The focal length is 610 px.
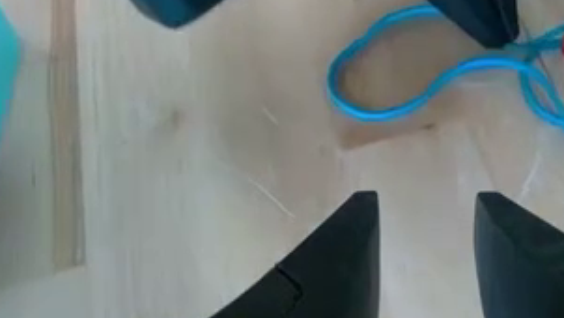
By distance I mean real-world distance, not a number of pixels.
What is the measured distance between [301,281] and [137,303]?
134mm

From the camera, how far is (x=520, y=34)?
20.9 centimetres

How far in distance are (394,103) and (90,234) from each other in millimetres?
109

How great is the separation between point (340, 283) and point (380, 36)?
0.539 feet

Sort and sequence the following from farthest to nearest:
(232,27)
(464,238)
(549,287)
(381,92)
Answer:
(232,27), (381,92), (464,238), (549,287)

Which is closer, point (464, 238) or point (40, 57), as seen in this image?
point (464, 238)

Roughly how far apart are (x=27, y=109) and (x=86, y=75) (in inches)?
0.95

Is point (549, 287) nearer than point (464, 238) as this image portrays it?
Yes

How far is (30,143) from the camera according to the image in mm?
231

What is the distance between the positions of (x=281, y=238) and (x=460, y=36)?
0.097 m

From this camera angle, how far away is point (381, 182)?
19.6 centimetres

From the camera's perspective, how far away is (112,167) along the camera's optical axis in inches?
8.63

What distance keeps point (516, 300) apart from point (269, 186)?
12.9cm

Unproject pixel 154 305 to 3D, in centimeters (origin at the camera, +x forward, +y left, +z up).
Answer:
(19.4, 3.7, -4.4)

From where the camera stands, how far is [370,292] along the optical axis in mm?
83

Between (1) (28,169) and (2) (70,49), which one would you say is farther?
(2) (70,49)

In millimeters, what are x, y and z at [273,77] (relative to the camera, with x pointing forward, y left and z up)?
(223, 2, 30)

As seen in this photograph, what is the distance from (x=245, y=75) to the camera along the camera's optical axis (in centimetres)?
22.6

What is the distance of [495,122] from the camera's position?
19.6cm

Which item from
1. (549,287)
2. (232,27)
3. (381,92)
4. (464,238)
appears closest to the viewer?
(549,287)

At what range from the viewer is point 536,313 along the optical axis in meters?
0.074

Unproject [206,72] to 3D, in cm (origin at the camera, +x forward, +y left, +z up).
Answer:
(23.0, 2.7, 3.3)

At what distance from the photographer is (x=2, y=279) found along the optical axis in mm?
209
